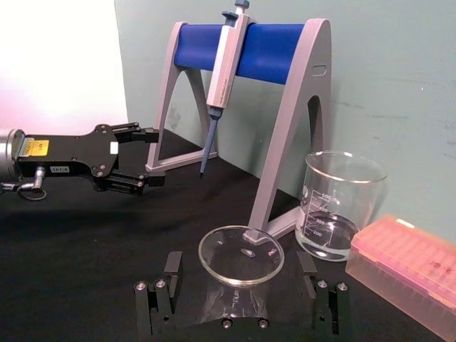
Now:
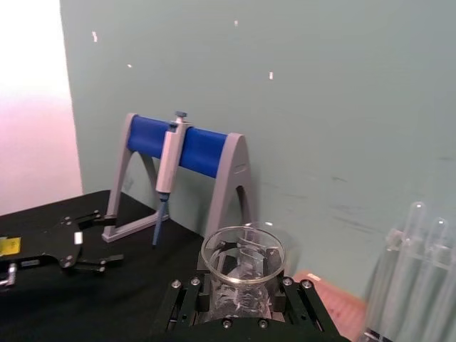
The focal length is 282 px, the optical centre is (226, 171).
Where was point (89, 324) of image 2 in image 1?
[126, 250]
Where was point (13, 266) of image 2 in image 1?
[40, 169]
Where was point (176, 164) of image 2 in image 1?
[233, 71]
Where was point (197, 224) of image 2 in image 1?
[250, 163]
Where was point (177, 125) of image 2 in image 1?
[236, 17]
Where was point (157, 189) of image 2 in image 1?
[208, 104]
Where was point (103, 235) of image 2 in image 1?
[146, 166]
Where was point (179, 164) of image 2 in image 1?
[236, 74]
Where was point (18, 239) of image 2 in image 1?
[47, 141]
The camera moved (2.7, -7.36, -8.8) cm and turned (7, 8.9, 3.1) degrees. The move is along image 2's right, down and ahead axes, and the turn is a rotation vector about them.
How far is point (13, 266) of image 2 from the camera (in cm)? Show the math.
Same point in image 1: (40, 169)
Lens distortion: small
With the camera's turn undone = (40, 169) rotated by (-7, -8.9, -3.1) degrees = (-32, 218)
Parallax in y = 218 - 266 = -48 px
Pixels from centre = 218 - 171 = 47 px
Depth = (focal length * move down - pixels from centre * move ahead) / parallax = (282 * (-7.36) - 47 * (-8.8)) / (-48) = (-2075.52 - (-413.6)) / (-48) = -1661.92 / (-48) = 34.6 cm
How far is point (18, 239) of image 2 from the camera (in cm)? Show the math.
Same point in image 1: (47, 141)
Lens distortion: small
With the camera's turn undone = (47, 141) rotated by (-7, -8.9, -3.1) degrees = (-22, 186)
Parallax in y = 186 - 239 = -53 px
Pixels from centre = 186 - 171 = 15 px
Depth = (focal length * move down - pixels from centre * move ahead) / parallax = (282 * (-7.36) - 15 * (-8.8)) / (-53) = (-2075.52 - (-132)) / (-53) = -1943.52 / (-53) = 36.7 cm
